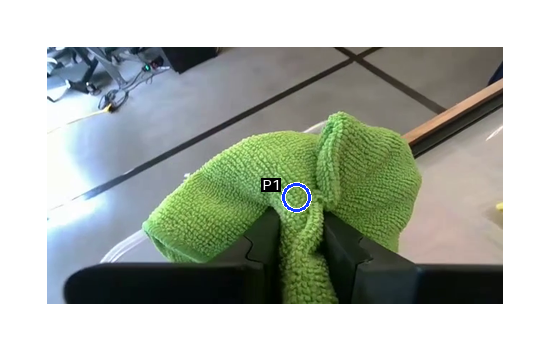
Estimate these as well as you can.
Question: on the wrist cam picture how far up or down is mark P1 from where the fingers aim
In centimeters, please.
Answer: up: 1.6 cm

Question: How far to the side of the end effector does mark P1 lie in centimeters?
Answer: left: 0.2 cm

